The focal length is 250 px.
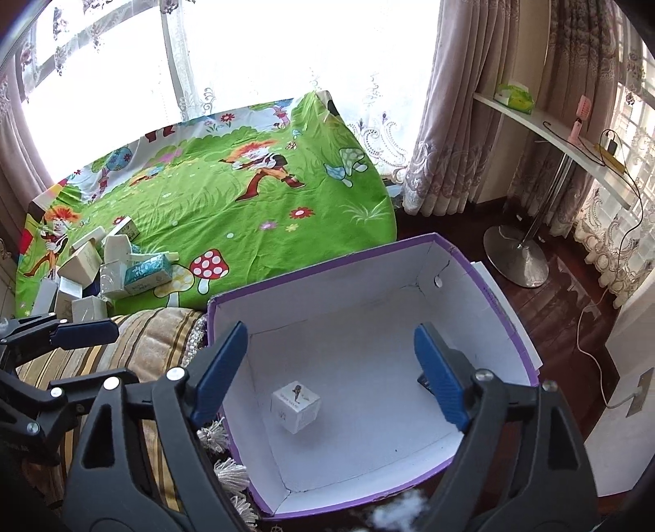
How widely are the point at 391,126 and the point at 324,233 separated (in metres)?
0.862

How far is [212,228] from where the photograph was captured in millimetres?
346

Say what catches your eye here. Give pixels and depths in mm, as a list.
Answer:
- purple bin [508, 327]: 223 mm

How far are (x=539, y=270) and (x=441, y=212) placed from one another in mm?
643

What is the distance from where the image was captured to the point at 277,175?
0.440 metres

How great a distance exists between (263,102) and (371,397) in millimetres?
827

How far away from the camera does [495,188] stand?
3.893 ft

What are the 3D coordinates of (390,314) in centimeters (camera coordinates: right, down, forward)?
(8.9, 9.0, 36.6)

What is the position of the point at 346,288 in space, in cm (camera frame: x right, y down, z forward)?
(2.1, 4.6, 33.5)

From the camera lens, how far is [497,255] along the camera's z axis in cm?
106.2

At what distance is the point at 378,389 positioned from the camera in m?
0.289

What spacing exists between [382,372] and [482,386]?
0.273m

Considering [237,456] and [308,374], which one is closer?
[237,456]

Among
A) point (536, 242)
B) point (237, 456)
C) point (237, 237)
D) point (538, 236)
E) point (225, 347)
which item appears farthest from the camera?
point (538, 236)

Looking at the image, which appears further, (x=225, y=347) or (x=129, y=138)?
(x=129, y=138)

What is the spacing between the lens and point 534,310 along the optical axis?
87.4 centimetres

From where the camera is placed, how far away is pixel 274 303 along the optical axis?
0.985 ft

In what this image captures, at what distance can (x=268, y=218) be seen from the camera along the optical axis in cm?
35.6
